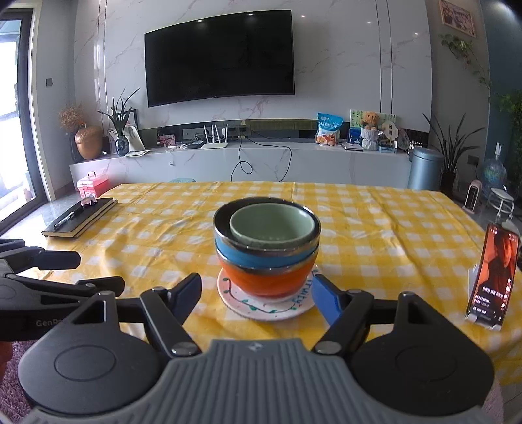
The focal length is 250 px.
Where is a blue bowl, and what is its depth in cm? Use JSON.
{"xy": [240, 258], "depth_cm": 24.6}
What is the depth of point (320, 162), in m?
1.62
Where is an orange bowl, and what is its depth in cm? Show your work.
Position in the image: (276, 286)
Edge pixels: (228, 277), (309, 272)
Apparent size = √((309 − 228)² + (277 − 272)²) = 81 px
Physical size ≈ 9.2 cm
Distance from the camera = focal length × physical size / apparent size = 250 × 9.2 / 81 = 28.4 cm
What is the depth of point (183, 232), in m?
0.48
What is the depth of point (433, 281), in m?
0.31
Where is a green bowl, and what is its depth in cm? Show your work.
Position in the image: (267, 225)
Edge pixels: (229, 225), (314, 225)
Apparent size = 314 − 229 = 85 px
Physical size ≈ 9.5 cm
Distance from the camera = focal length × physical size / apparent size = 250 × 9.5 / 85 = 27.9 cm
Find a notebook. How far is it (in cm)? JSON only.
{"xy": [73, 227], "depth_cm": 46.4}
